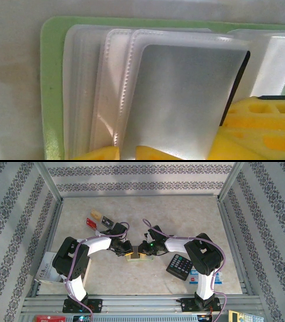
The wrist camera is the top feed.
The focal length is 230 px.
**Question:** what move, relative to the hand itself, reaches the glossy black credit card seen at x=186, y=100
I need it in metres. Format: JSON Use signs: + is right and up and forward.
**Answer:** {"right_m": 0.026, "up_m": 0.017, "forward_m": 0.015}

